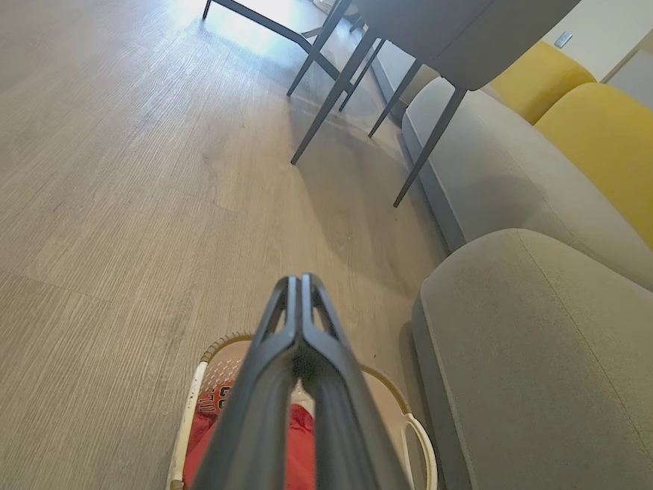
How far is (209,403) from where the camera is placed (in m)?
0.468

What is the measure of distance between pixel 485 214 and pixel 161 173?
0.903 metres

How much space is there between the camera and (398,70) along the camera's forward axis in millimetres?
2029

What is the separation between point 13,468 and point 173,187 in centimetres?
57.7

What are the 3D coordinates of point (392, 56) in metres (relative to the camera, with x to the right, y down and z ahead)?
(0.390, -1.134, 2.175)

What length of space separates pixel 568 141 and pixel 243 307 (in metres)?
1.852

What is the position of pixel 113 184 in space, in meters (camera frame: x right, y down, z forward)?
(-0.438, -0.125, 0.722)

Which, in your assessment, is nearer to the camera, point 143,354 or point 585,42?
point 143,354

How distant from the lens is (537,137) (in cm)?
146.4

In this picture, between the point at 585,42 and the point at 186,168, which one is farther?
the point at 585,42

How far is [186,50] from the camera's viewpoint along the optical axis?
51.87 inches

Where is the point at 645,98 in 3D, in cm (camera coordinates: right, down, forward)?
(171.7, -78.8, 195.8)

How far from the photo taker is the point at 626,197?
146.3 cm

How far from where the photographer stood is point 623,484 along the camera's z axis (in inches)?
15.73

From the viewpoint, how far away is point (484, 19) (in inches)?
34.01

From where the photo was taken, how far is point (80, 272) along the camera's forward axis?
1.857 ft

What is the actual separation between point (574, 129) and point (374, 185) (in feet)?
3.917

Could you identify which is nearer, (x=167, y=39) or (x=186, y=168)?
(x=186, y=168)

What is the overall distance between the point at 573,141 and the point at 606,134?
0.147 m

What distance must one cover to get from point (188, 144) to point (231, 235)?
0.321 m

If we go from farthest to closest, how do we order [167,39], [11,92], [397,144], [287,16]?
1. [287,16]
2. [397,144]
3. [167,39]
4. [11,92]

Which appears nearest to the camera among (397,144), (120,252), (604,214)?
(120,252)

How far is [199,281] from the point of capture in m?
0.669
